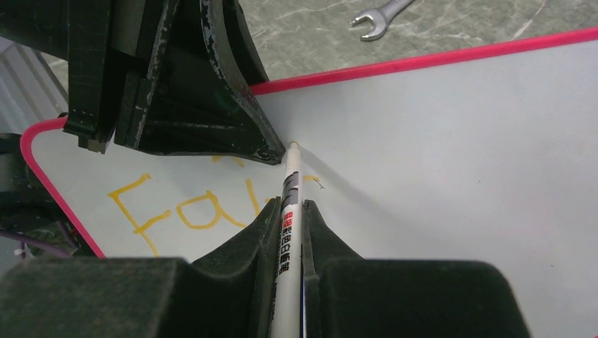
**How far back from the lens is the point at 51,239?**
0.339 m

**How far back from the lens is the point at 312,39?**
0.416 m

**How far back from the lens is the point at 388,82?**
0.165 m

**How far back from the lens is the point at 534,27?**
0.380 m

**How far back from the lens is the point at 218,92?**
0.136 m

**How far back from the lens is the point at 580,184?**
0.192 m

